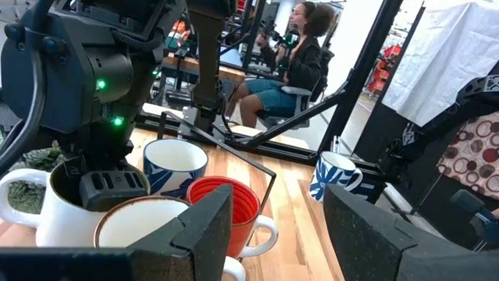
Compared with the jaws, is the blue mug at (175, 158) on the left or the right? Left.
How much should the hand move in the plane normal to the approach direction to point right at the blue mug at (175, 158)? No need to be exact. 0.12 meters left, 0.08 meters down.
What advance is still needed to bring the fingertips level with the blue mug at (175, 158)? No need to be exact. ~0.24 meters.
